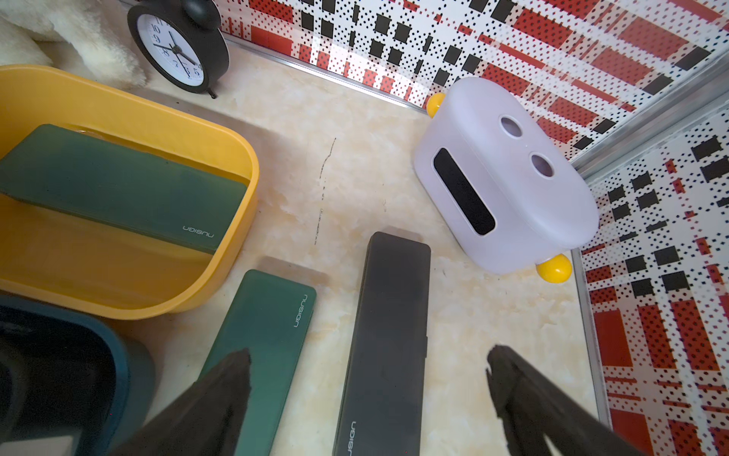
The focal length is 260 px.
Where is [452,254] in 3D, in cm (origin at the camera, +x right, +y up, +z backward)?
(10.8, -3.5, -32.2)

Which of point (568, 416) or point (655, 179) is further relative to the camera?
point (655, 179)

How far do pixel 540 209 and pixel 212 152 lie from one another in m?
0.320

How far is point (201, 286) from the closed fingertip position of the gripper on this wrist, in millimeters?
155

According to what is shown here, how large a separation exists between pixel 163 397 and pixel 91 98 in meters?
0.258

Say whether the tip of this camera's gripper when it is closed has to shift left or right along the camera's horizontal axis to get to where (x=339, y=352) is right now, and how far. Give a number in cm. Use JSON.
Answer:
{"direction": "left", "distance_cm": 2.8}

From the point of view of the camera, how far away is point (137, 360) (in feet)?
0.583

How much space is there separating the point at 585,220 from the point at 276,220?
1.013 feet

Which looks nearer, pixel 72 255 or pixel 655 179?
pixel 72 255

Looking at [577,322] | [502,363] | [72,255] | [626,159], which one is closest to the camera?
[502,363]

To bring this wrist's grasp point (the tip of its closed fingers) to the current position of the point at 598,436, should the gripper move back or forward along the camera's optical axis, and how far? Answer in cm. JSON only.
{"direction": "back", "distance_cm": 3.7}

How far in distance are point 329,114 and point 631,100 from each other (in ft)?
1.410

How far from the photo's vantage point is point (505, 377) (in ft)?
0.282

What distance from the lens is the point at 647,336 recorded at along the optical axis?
320 mm

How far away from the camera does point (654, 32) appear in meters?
0.299

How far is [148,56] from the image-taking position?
30.1cm

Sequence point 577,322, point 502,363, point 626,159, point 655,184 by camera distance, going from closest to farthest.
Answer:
point 502,363
point 577,322
point 655,184
point 626,159

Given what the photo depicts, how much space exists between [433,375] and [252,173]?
263mm

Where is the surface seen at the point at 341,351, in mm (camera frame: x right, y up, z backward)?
(-25, -117, -252)

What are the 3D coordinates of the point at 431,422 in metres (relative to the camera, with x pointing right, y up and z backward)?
(0.062, -0.177, -0.244)

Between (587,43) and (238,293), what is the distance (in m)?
0.490

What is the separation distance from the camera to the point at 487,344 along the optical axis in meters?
0.285

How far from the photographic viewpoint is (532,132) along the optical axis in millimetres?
273

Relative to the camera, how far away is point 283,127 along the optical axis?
0.343 m

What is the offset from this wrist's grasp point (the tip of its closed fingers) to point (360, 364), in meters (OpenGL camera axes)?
(-0.006, -0.066, -0.134)

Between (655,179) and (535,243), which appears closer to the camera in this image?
(535,243)

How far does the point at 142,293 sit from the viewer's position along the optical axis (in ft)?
0.742
